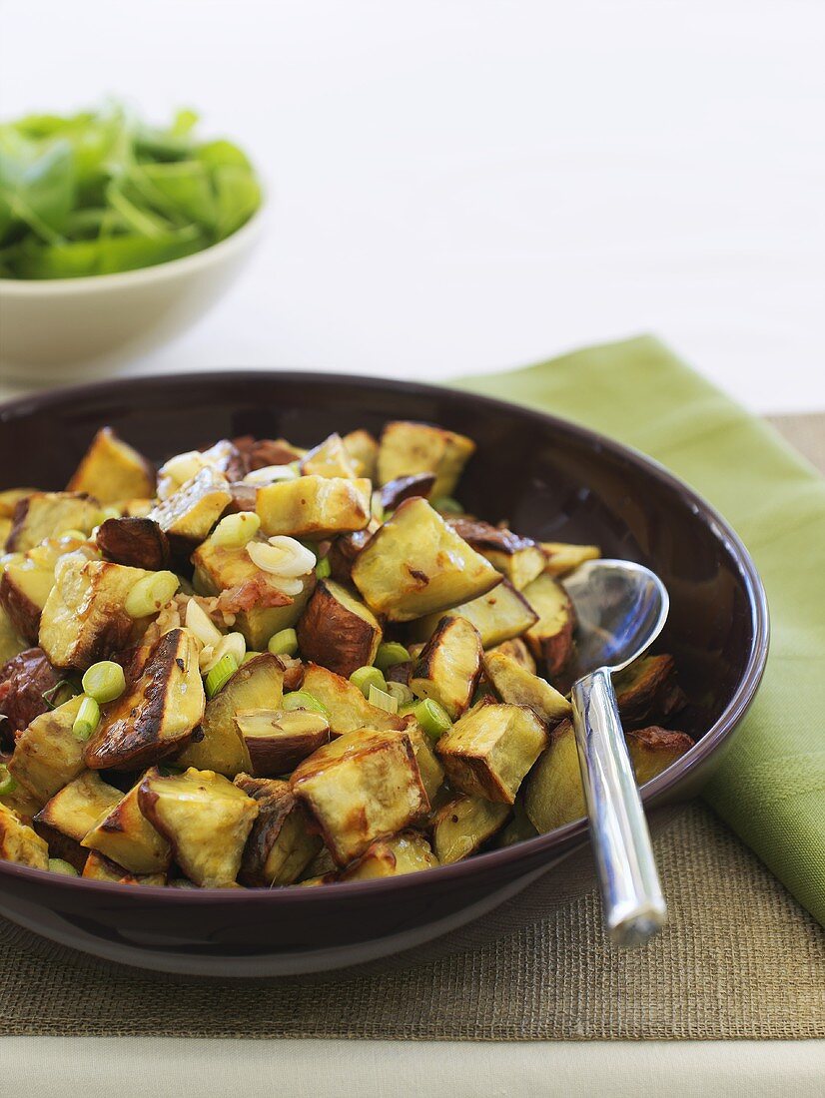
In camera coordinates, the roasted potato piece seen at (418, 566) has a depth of 60.5 centimeters.
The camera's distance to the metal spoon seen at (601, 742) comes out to 54.0 centimeters.
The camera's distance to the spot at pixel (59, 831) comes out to 54.5 centimeters.
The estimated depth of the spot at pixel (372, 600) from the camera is 60.6 centimeters.
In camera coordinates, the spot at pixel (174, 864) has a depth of 53.8 centimeters.
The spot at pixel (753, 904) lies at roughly 58.9 centimeters from the camera.
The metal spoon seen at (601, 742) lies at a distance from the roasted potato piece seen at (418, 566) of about 10.1 centimeters.
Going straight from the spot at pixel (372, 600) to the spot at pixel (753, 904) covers 16.3 centimeters.
